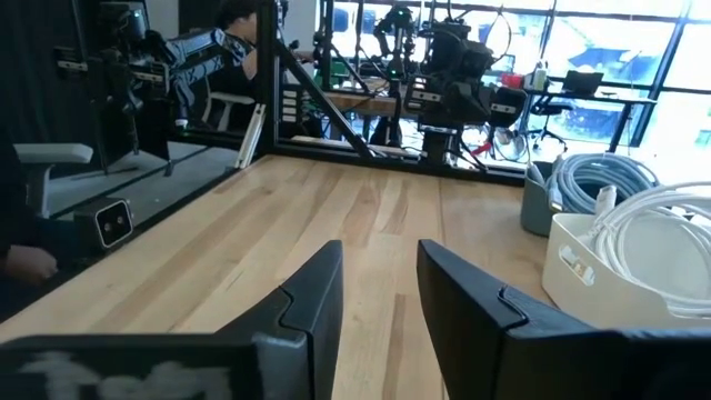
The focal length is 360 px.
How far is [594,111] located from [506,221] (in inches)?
149.56

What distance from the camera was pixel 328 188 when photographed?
63.8 centimetres

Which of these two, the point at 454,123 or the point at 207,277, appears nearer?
the point at 207,277

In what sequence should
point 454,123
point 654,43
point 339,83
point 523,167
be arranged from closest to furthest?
point 454,123 < point 523,167 < point 339,83 < point 654,43

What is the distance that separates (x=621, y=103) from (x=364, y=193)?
3.973 meters

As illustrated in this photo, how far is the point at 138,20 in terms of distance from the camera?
2.493 ft

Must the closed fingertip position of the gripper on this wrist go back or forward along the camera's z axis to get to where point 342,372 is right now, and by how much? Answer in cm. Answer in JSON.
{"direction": "forward", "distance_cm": 17.2}

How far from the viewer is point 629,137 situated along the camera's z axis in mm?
3627

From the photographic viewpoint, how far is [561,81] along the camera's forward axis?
11.639 feet

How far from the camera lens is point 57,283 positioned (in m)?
0.345

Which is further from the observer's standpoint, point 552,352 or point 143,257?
point 143,257

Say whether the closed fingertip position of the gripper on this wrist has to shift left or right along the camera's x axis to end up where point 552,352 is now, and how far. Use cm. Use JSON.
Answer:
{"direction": "right", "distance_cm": 1.8}

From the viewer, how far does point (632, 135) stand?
3610mm

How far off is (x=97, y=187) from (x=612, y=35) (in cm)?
456.2

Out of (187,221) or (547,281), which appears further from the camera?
(187,221)

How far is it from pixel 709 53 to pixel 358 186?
437.3 cm

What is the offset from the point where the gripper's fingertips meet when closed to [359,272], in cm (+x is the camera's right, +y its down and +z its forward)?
(-0.3, 6.5, 29.8)

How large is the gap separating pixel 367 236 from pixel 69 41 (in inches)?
114.01

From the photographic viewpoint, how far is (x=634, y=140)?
3.622 m

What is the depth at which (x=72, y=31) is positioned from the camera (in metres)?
2.391

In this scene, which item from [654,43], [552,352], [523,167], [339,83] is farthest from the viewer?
[654,43]

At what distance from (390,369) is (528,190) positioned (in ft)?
1.189

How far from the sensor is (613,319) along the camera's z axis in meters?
0.300

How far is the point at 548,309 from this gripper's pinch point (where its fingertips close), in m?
0.049

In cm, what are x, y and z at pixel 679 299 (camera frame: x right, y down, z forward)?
(25.8, 8.0, 28.2)

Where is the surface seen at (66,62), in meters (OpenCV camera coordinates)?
(-0.607, -0.287, 0.757)

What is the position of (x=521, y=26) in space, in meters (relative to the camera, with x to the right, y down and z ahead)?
(1.683, -1.719, 3.572)
